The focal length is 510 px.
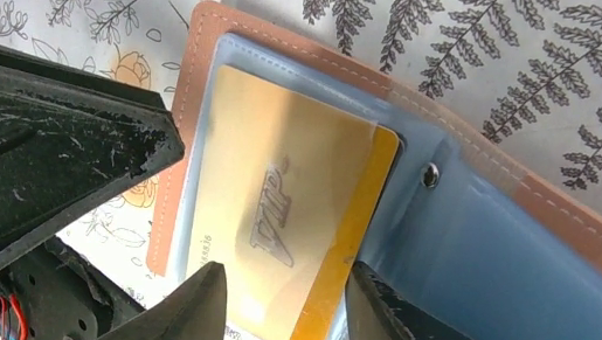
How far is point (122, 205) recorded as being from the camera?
209 mm

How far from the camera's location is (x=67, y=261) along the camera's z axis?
0.242 m

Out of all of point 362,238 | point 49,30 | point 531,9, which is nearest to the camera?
point 531,9

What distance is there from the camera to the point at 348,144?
131mm

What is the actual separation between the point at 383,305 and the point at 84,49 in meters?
0.155

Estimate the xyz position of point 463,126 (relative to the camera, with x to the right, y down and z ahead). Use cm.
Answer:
(3.9, -1.0, 12.4)

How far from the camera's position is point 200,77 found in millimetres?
161

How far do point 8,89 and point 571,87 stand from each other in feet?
0.408

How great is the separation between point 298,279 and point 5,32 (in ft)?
0.564

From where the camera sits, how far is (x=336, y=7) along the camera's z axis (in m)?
0.137

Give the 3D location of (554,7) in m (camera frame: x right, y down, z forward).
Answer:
(0.054, -0.034, 0.111)

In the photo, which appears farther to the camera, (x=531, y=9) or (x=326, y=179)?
(x=326, y=179)

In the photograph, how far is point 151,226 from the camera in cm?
20.3

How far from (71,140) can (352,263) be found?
0.079 m

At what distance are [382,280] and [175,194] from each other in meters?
0.089

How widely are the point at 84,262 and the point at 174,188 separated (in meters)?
0.089

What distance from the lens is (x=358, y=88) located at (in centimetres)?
13.1

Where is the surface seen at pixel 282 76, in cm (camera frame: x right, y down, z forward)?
(-0.5, -2.5, 13.8)

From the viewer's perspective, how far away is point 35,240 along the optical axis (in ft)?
0.397

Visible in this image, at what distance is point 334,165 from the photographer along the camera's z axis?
0.134 metres

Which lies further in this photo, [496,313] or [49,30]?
[49,30]

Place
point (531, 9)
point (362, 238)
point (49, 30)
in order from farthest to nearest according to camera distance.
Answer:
point (49, 30) → point (362, 238) → point (531, 9)
